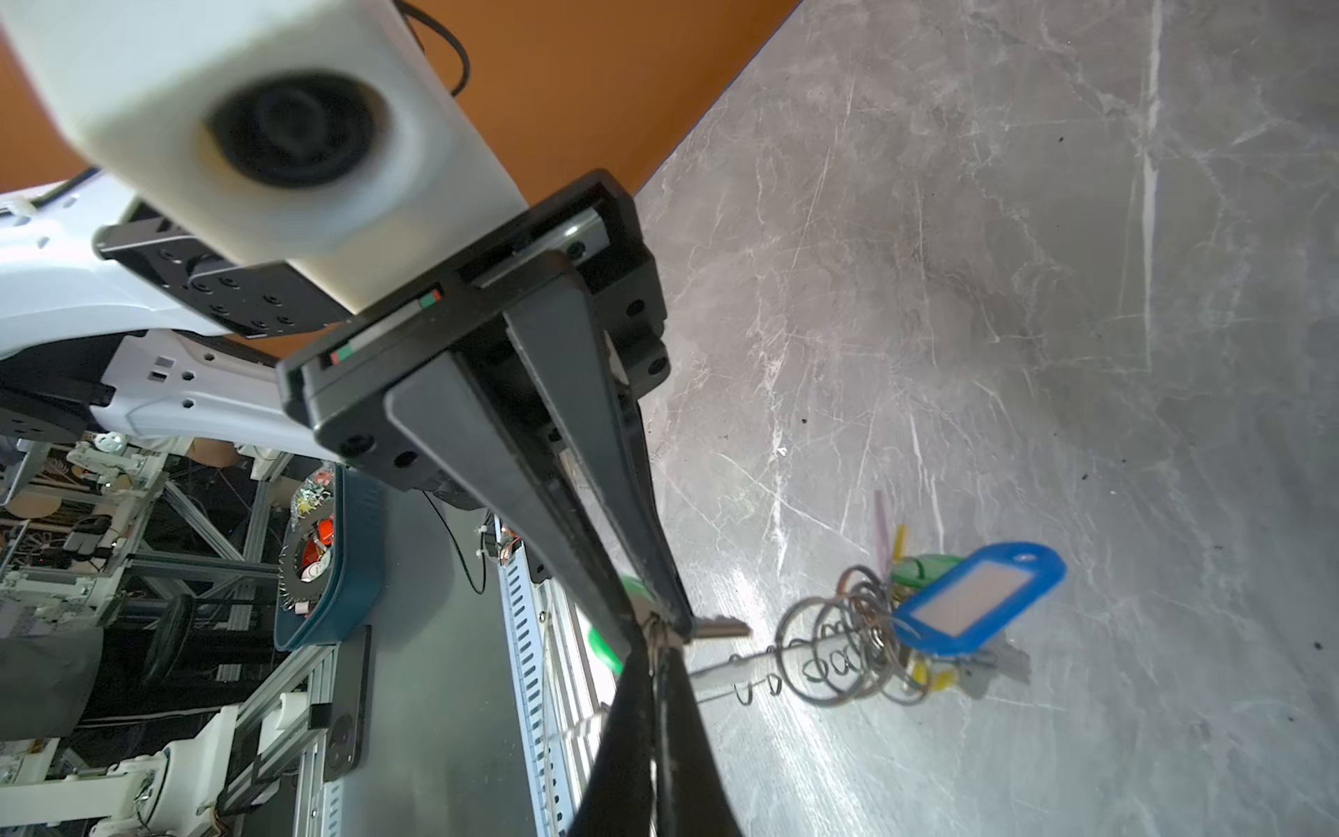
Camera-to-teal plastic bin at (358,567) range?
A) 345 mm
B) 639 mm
B
